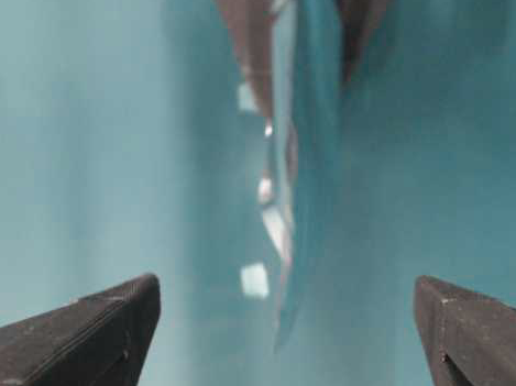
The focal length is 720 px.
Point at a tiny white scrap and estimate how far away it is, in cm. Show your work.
Position in the image: (256, 279)
Endpoints: (254, 264), (254, 297)
Apparent size = 297 − 264 = 33 px
Actual size ≈ 1.7 cm
Distance from the camera = focal length × actual size / apparent size = 720 × 1.7 / 33 = 37.1 cm
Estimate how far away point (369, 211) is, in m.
0.36
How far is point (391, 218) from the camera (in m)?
0.36
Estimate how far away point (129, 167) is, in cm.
34.3
